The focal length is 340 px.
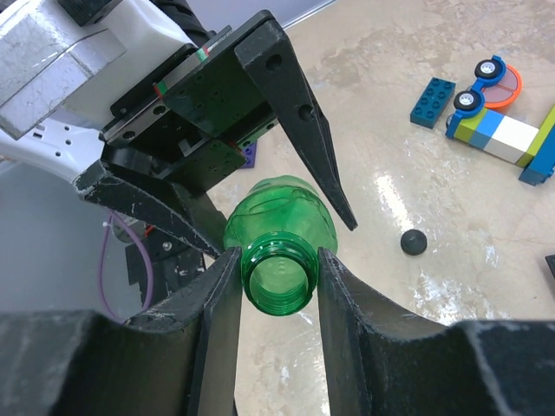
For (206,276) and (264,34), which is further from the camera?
(264,34)

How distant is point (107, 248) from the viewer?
561 mm

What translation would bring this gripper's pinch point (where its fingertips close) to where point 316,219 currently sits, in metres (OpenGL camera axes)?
(0.017, 0.015, -0.015)

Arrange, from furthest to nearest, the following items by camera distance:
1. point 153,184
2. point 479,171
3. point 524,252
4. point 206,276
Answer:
point 479,171
point 524,252
point 153,184
point 206,276

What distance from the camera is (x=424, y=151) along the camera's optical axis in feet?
1.459

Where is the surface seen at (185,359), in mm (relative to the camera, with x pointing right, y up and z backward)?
(-19, -29, -66)

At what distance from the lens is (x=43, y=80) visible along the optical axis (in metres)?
0.105

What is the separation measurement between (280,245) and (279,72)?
7.5cm

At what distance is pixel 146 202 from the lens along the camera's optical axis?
0.580 ft

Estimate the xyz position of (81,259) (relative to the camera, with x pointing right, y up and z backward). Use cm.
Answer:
(-34.5, -7.9, -57.3)

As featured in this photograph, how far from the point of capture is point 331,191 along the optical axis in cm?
18.9

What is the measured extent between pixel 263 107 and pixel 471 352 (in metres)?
0.196

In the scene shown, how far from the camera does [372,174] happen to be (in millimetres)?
458

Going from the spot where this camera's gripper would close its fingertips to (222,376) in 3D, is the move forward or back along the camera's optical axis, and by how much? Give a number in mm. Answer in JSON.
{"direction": "back", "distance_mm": 50}

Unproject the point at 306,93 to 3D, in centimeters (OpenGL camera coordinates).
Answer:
(1.0, 5.6, -15.9)

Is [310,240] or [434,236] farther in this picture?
[434,236]

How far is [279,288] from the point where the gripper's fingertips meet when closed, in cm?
1.7

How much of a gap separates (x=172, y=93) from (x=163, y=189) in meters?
0.058

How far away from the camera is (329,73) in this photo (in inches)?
21.30

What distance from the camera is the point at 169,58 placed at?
147mm

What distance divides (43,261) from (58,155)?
1.017ft

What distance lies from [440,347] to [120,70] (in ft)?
0.495

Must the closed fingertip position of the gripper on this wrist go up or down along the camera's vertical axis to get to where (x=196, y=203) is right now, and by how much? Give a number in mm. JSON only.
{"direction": "up", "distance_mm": 24}

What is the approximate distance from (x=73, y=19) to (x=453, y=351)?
0.407ft

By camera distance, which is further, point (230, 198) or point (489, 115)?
point (230, 198)

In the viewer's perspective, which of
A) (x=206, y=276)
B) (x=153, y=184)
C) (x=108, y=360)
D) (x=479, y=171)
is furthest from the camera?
(x=479, y=171)

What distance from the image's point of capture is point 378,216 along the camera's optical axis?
1.430 ft
